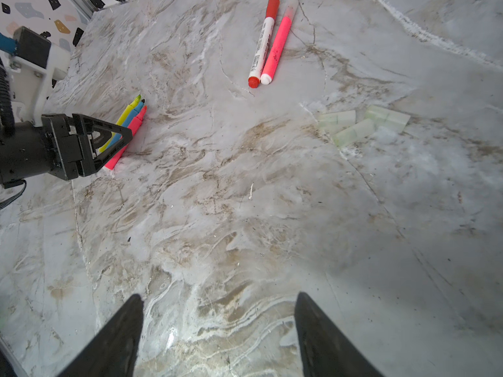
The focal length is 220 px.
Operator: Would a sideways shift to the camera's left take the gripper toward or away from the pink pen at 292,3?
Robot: away from
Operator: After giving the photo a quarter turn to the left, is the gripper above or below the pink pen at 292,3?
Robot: below
